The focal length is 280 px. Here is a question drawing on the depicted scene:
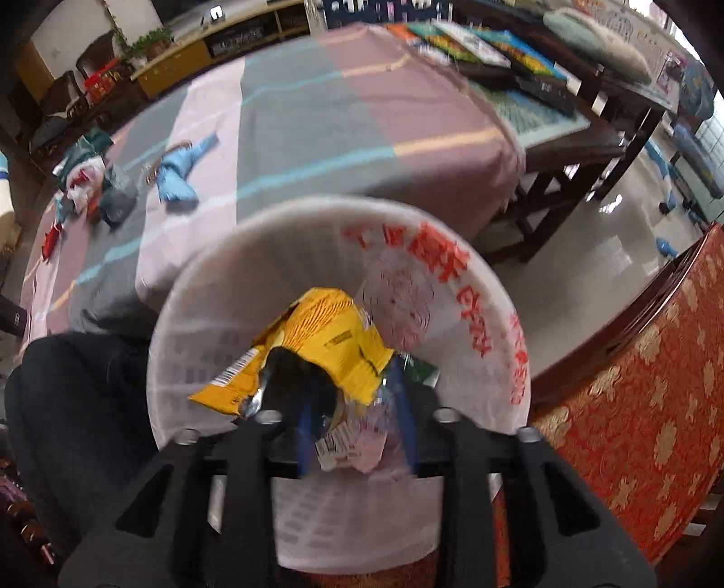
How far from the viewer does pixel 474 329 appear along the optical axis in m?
0.195

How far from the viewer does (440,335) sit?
0.772 feet

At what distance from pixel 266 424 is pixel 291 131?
0.953ft

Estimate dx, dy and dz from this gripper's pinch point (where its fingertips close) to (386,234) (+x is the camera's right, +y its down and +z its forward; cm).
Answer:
(2.0, -8.2, 8.3)

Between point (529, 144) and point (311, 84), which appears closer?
point (529, 144)

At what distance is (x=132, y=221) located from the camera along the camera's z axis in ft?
0.814

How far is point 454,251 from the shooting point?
18.2 centimetres

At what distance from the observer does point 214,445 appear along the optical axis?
68mm

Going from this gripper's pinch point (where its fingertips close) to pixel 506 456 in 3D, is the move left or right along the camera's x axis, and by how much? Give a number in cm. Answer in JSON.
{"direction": "right", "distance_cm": 4.2}

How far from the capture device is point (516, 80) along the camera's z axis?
26.7 centimetres

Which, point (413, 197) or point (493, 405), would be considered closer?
point (493, 405)

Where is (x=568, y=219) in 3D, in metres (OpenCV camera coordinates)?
(0.691, -0.245, 0.705)

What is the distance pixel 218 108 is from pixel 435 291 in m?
0.403

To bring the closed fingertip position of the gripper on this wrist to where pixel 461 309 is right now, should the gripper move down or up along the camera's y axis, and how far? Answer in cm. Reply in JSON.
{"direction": "up", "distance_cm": 2.5}

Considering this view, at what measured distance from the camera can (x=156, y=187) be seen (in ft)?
0.864

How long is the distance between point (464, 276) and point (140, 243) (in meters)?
0.320

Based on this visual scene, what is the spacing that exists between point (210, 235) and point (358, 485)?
28.6cm

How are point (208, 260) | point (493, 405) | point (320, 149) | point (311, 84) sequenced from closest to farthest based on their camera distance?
point (493, 405) < point (208, 260) < point (320, 149) < point (311, 84)

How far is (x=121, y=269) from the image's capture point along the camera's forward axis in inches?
8.81

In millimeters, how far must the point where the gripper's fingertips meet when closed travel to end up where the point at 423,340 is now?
145

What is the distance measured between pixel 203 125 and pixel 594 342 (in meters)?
0.853

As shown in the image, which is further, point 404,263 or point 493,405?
point 404,263

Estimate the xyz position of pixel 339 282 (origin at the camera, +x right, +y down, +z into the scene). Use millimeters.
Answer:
(-19, -10, 273)

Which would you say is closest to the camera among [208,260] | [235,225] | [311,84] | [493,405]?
[493,405]

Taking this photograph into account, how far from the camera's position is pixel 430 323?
0.241 m

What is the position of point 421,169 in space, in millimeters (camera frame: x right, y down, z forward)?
(55, -110, 225)

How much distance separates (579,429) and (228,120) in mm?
574
